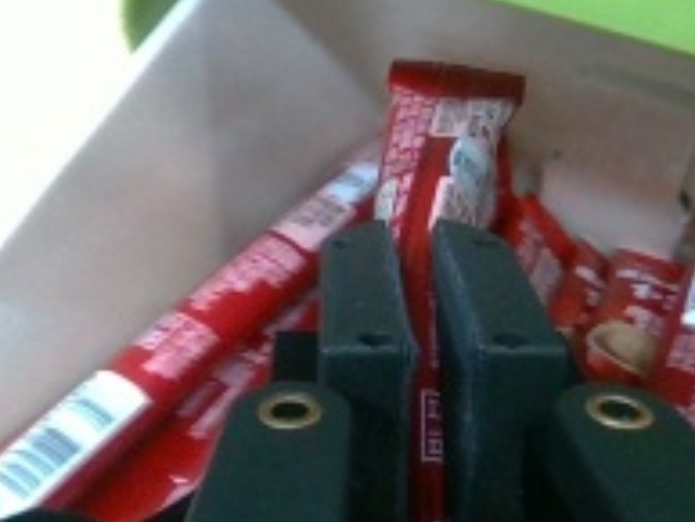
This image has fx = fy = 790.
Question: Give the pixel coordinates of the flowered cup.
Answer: I'd need a view that shows the flowered cup, and this one doesn't.

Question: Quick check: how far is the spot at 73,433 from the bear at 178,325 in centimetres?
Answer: I don't see the bear anywhere in the frame.

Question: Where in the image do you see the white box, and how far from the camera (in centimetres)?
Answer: 109,167, 12.9 cm

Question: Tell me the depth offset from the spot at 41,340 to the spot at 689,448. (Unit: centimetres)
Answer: Depth difference is -6.4 cm.

